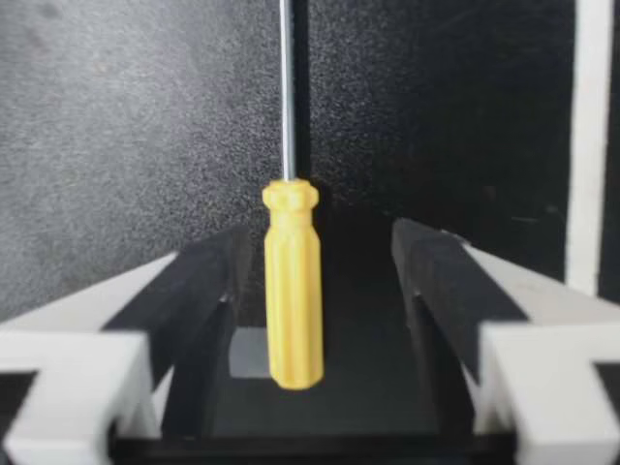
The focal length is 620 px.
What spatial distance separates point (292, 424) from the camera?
0.722 ft

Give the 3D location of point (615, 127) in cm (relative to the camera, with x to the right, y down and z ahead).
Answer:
(9.3, -3.5, 18.6)

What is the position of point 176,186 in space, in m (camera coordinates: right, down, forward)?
(-0.044, -0.019, 0.206)

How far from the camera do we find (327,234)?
0.204m

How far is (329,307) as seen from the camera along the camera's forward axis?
20.9cm

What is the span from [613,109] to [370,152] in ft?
0.242

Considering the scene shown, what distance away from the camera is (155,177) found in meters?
0.207

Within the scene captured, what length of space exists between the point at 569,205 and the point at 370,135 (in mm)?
66

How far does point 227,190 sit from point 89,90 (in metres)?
0.056

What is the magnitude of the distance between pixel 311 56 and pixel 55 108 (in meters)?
0.087

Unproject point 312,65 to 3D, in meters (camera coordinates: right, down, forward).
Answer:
(0.002, -0.055, 0.193)

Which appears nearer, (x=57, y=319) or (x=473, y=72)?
(x=57, y=319)

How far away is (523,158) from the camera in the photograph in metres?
0.192

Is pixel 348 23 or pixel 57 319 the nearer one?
pixel 57 319

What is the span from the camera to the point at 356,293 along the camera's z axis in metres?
0.207

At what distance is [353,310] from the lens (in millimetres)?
209

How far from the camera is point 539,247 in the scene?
0.647 feet

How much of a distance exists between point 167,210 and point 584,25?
14.2 centimetres

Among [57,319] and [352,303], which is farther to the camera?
[352,303]

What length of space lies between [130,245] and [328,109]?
82 millimetres

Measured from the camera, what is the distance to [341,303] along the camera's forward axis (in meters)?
0.209
